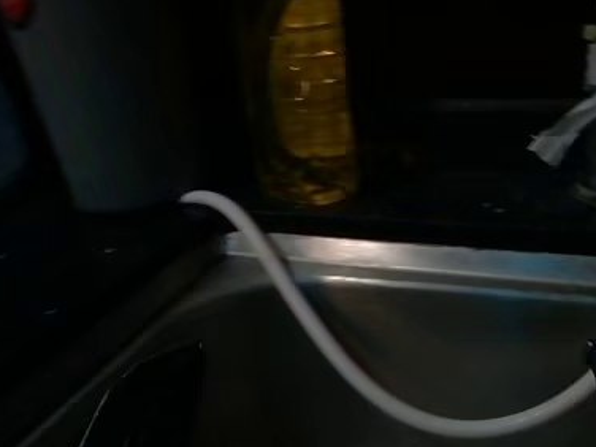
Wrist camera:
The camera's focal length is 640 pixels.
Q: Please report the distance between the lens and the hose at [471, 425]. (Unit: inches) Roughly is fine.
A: Its depth is about 15 in.
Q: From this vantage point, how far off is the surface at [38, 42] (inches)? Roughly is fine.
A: About 18 in.
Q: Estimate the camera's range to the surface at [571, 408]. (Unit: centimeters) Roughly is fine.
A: Maybe 36 cm.
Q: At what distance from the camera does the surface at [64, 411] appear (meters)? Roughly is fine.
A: Estimated at 0.34 m.
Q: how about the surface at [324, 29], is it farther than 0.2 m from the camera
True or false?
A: true
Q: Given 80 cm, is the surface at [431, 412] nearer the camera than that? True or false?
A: true
